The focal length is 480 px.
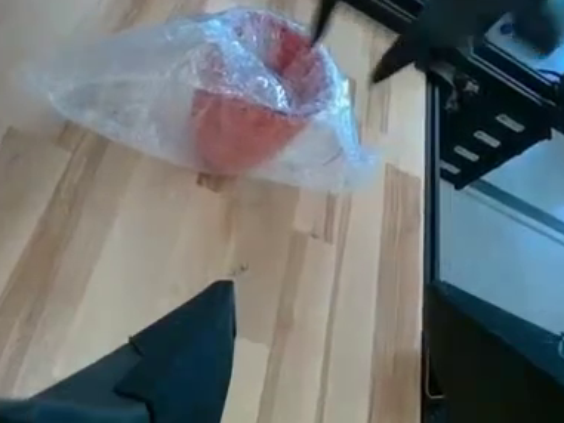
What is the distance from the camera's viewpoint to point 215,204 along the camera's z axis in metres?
0.381

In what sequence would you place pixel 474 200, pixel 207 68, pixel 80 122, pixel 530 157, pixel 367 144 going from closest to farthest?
pixel 207 68
pixel 80 122
pixel 367 144
pixel 474 200
pixel 530 157

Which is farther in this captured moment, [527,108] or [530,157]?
[530,157]

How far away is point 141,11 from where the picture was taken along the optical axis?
0.437 m

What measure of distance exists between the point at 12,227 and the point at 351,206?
0.899 ft

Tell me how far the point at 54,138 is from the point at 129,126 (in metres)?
0.053

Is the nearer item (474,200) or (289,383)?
(289,383)

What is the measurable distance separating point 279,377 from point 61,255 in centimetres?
17.0

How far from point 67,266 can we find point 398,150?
344 millimetres

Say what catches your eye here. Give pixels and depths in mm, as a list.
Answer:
- red mug (250, 101): 304 mm

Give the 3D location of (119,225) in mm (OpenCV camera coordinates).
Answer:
(-114, 10, 338)

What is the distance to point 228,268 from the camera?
0.361m

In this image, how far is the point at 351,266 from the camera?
0.413 metres

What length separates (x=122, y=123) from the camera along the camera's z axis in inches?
14.27

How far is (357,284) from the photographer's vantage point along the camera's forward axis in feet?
1.335

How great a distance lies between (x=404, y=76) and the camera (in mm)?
575

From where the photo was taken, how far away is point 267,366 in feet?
1.117

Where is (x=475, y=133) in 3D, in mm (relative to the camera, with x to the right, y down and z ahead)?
(287, -115, 705)
